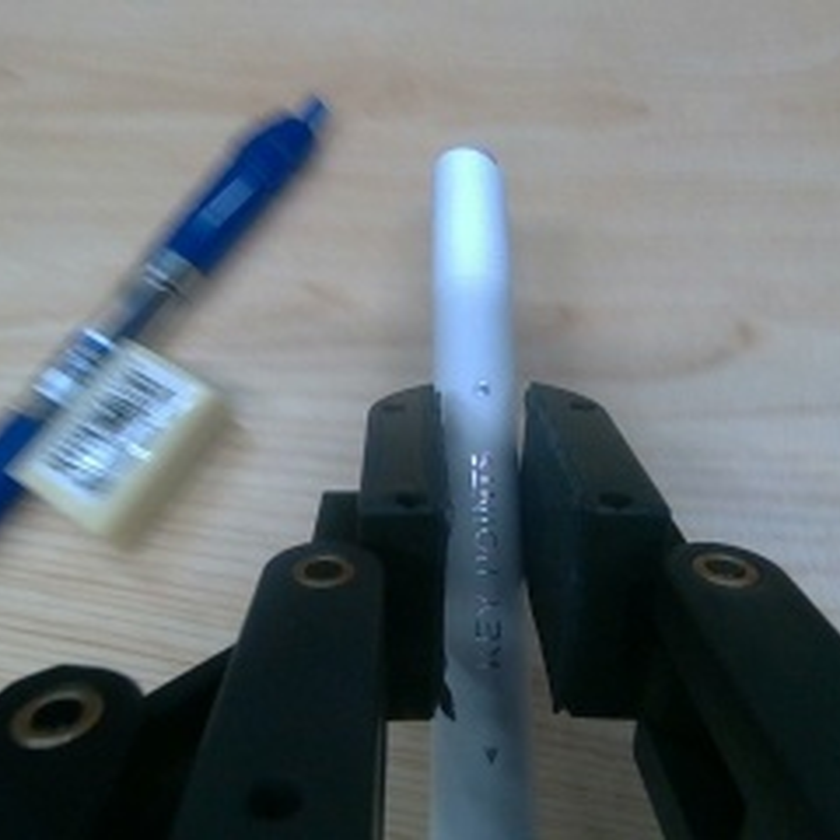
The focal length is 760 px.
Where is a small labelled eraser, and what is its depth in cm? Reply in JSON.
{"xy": [113, 435], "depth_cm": 13.1}
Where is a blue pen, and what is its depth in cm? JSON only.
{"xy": [190, 246], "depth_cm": 15.4}
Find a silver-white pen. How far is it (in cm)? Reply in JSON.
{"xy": [477, 316], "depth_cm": 11.2}
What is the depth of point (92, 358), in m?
0.142
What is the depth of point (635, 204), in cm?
15.7
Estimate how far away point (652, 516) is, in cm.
7.4
